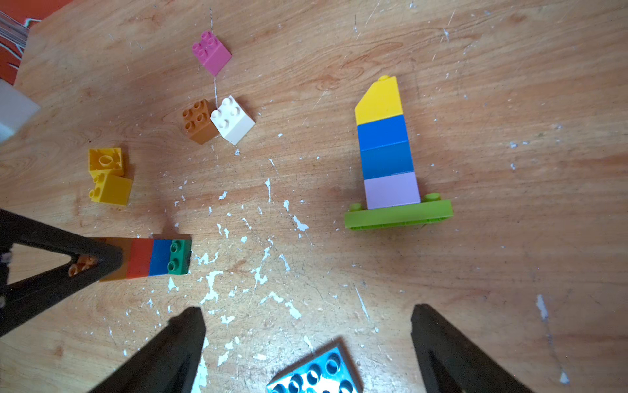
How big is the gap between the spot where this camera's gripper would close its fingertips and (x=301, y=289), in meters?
0.09

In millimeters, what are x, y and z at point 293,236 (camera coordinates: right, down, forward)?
(-12, 37, 193)

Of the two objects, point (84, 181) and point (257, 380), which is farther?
point (84, 181)

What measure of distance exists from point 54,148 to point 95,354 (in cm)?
32.2

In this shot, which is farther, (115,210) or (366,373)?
(115,210)

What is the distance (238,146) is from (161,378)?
0.633ft

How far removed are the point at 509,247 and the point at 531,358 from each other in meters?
0.06

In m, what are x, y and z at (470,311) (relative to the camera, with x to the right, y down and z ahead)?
(0.105, 0.072, 0.142)

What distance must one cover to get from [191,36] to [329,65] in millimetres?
217

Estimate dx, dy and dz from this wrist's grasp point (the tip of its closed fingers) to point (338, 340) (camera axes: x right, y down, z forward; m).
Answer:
(0.023, 0.053, 0.069)

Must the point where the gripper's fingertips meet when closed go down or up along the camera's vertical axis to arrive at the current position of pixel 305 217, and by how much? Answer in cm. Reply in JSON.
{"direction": "up", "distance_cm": 2.9}

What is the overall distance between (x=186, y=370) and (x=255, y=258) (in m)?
0.12

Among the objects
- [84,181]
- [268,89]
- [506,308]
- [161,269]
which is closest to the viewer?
[506,308]

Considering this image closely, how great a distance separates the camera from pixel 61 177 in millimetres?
338

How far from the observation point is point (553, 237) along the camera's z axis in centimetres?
13.6

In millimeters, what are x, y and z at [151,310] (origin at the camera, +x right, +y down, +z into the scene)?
(-161, 115, 227)

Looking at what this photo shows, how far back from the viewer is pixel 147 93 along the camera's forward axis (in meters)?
0.31

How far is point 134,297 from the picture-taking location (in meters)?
0.24

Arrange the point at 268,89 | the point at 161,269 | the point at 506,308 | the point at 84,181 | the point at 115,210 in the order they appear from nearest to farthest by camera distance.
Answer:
the point at 506,308, the point at 161,269, the point at 268,89, the point at 115,210, the point at 84,181

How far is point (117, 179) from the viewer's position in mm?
264

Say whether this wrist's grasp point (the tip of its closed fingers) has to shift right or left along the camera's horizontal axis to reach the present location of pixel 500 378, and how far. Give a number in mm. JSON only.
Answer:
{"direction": "right", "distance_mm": 50}

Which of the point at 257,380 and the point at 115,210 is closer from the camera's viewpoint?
the point at 257,380

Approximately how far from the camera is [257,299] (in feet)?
0.63

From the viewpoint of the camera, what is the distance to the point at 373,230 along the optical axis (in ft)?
0.56

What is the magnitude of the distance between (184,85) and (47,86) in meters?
0.36

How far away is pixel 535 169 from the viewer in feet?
0.48

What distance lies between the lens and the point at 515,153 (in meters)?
0.15
